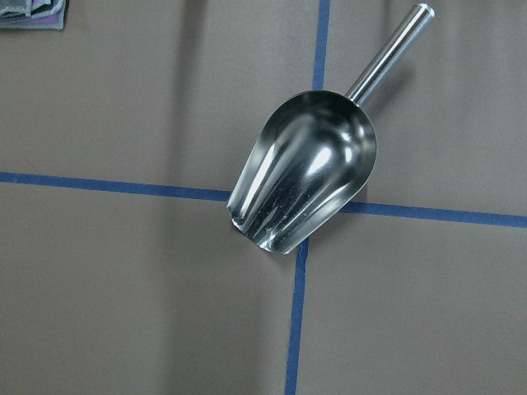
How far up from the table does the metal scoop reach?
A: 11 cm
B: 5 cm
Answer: B
